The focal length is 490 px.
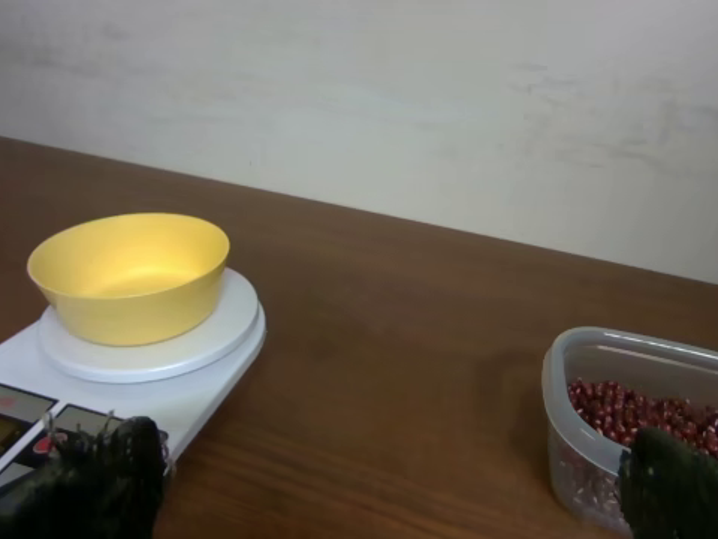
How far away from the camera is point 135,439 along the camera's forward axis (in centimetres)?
8.9

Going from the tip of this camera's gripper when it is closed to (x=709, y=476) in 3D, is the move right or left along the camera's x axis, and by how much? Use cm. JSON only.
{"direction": "right", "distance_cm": 4.5}

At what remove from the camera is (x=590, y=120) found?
51.7 cm

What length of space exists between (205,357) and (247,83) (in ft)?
1.381

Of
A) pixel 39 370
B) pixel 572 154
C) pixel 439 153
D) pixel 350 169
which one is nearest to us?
pixel 39 370

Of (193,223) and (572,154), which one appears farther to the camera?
(572,154)

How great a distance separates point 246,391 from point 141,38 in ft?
1.705

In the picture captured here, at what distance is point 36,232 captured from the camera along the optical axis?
527mm

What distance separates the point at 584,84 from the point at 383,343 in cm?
35.6

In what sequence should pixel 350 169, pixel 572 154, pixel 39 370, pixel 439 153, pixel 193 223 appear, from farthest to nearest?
pixel 350 169, pixel 439 153, pixel 572 154, pixel 193 223, pixel 39 370

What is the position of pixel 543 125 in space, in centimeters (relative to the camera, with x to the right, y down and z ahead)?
(21.0, -16.4, 53.4)

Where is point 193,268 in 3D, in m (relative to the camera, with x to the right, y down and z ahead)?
(-0.127, -0.001, 0.387)

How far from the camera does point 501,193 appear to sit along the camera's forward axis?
583 mm

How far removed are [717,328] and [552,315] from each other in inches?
6.87

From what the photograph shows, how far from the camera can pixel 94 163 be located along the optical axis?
0.716 meters

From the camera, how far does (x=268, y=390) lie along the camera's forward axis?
0.351 metres

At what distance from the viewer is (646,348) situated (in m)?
0.302

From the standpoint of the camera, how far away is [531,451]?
315mm

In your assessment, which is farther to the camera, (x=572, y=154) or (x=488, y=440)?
(x=572, y=154)

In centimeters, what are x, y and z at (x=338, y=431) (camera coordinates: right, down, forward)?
(-1.2, 10.7, 32.1)

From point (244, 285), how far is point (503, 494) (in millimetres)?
241

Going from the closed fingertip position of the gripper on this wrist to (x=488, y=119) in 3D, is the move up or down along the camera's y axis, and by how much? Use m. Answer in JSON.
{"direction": "up", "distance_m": 0.209}

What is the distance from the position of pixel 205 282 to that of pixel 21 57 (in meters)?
0.617

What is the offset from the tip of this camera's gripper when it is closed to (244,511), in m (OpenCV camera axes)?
(-0.069, 0.096, 0.174)

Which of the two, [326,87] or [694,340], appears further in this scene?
[326,87]

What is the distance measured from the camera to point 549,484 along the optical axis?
0.292 metres

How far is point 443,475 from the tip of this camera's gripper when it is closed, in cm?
22.5
